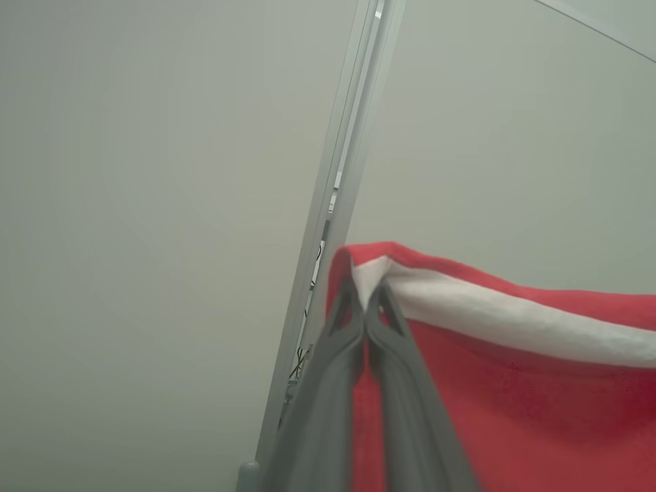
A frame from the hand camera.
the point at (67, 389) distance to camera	56.2 cm
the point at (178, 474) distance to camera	62.2 cm
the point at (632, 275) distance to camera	68.4 cm
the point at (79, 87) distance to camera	48.7 cm
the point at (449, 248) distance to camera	62.3 cm
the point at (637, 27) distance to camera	56.6 cm
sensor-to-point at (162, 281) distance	55.6 cm
